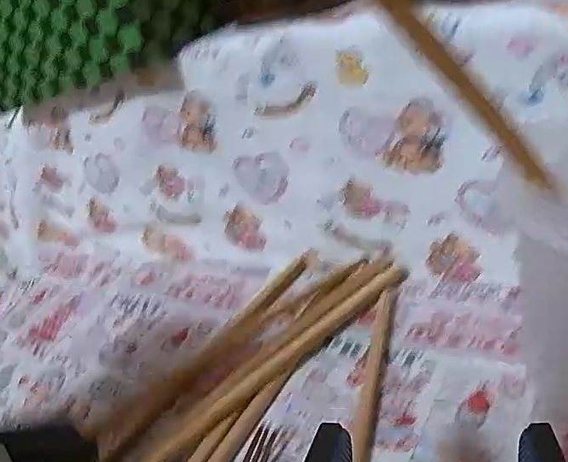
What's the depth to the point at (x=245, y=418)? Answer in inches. Close to 8.9 in.
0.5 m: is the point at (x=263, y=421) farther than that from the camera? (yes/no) No
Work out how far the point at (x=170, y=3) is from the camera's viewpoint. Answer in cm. Somewhere near 27.4 cm.
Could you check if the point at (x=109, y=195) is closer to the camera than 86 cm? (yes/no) Yes
